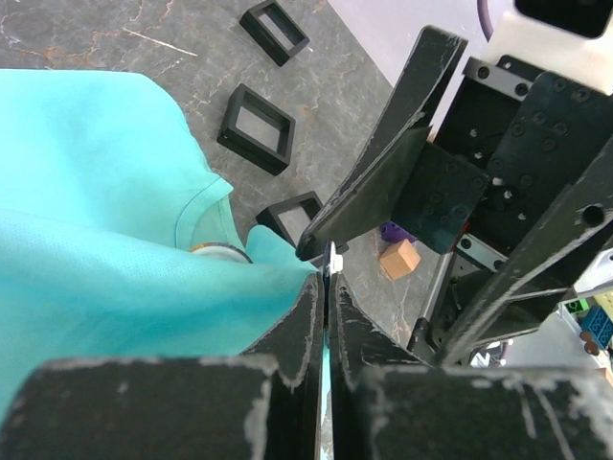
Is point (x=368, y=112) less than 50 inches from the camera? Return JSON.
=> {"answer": true}
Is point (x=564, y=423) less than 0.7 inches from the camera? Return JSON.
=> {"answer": false}
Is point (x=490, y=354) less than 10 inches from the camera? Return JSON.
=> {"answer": false}
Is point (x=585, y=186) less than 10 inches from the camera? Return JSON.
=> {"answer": true}
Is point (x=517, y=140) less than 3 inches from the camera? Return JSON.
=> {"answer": false}
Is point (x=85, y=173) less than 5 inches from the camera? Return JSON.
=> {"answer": false}
